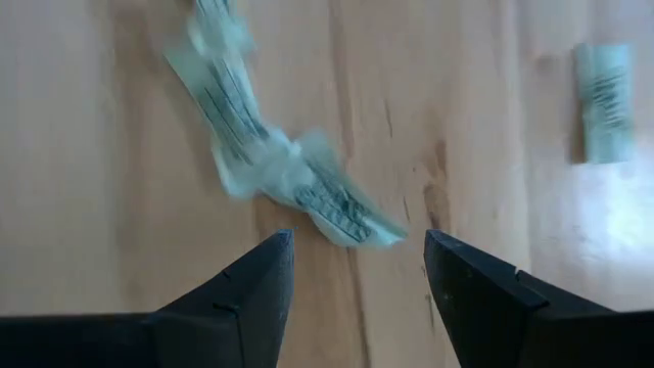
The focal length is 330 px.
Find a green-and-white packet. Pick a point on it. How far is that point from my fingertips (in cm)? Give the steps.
Where the fingertips would meet: at (363, 241), depth ≈ 10.9 cm
Green-and-white packet: at (267, 164), depth ≈ 12.8 cm
Ahead = object depth − fingertip depth = 12.8 − 10.9 = 1.9 cm
Right of the fingertips ≈ -3.5 cm
Down from the fingertips ≈ -2.7 cm
Straight-line distance = √(ahead² + right² + down²) = √(1.9² + (-3.5)² + (-2.7)²) = 4.8 cm
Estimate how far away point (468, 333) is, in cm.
7.9
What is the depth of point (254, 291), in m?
0.067
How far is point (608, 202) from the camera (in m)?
0.177
